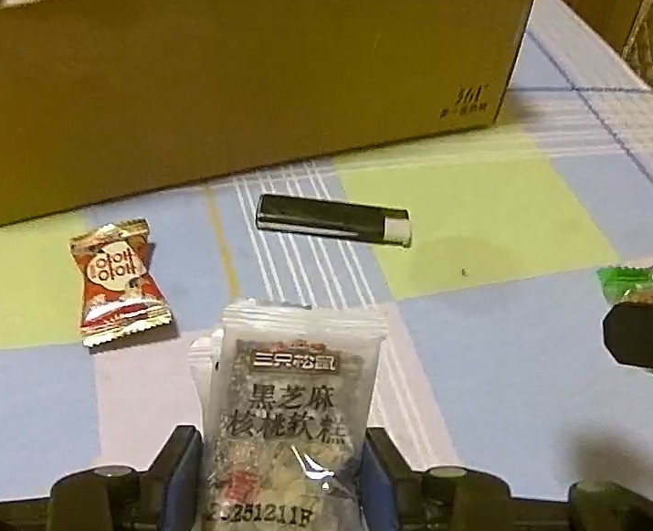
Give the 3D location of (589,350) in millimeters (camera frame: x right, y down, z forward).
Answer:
(136, 43, 332)

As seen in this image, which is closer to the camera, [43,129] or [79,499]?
[79,499]

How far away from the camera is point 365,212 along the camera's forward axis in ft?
1.205

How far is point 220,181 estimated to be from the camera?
0.385 m

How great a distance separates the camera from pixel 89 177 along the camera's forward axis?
342 mm

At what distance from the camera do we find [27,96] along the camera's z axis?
0.948ft

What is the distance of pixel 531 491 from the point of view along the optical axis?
10.82 inches

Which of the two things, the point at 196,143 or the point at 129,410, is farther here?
the point at 196,143

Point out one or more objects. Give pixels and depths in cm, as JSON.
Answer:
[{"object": "sesame packet", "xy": [289, 456], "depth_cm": 14.1}, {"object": "table", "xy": [485, 355], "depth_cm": 32.2}]

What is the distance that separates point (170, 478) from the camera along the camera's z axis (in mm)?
113

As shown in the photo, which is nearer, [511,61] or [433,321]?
[433,321]

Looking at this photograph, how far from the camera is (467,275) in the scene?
35.7 cm

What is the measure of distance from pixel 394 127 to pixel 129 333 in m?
0.211

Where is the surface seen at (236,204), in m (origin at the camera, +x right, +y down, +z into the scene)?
(-0.050, -0.034, 0.374)

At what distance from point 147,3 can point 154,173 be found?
10.5 centimetres

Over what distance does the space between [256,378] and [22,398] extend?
17.3cm

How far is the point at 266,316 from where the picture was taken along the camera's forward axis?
0.531 ft

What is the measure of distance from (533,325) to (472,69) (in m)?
0.165
